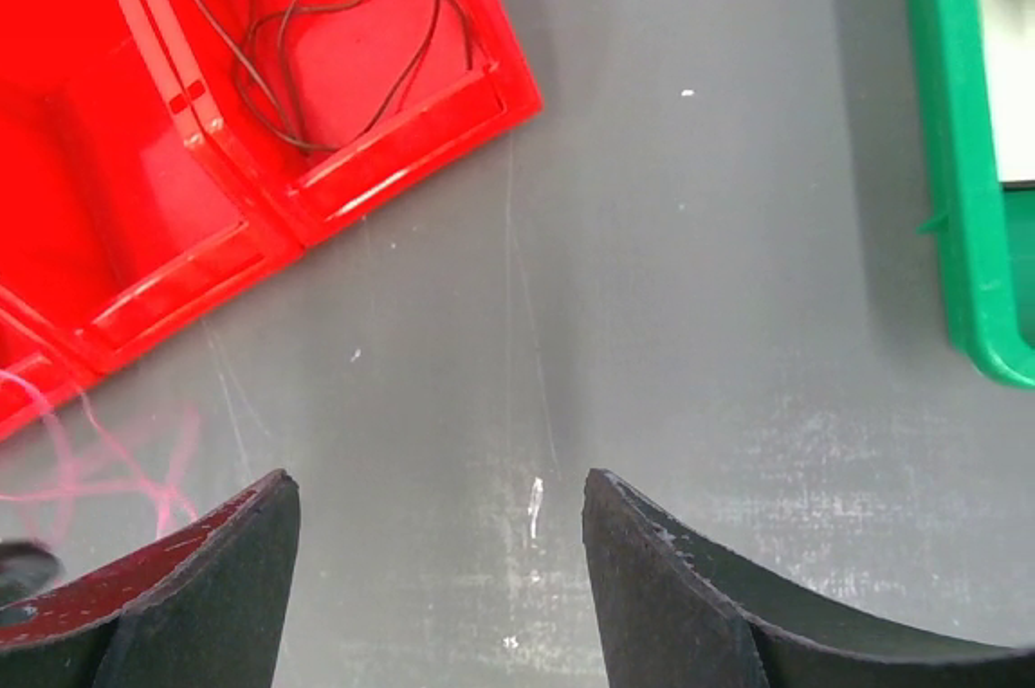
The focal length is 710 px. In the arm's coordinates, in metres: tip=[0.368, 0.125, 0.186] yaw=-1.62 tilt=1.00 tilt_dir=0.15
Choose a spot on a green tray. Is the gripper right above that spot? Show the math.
Green tray: pixel (981, 224)
Where the gripper would land: (553, 473)
Gap right in the picture ~ 0.144 m
Gap up in the picture ~ 0.080 m
Picture right, in the arm's axes = (cos(yaw), sin(yaw)) = (cos(-1.62), sin(-1.62)) = (-0.049, -0.999)
Picture up, in the arm's axes = (-sin(yaw), cos(yaw)) = (0.999, -0.049)
Move = gap right * picture right + gap up * picture up = 0.144 * (-0.049, -0.999) + 0.080 * (0.999, -0.049) = (0.073, -0.148) m
New position = tip + move = (0.368, 0.125) + (0.073, -0.148) = (0.441, -0.023) m
Distance to move = sqrt(0.073**2 + (-0.148)**2) = 0.165 m
Lined up (within 0.02 m)? 0.165 >= 0.02, so no
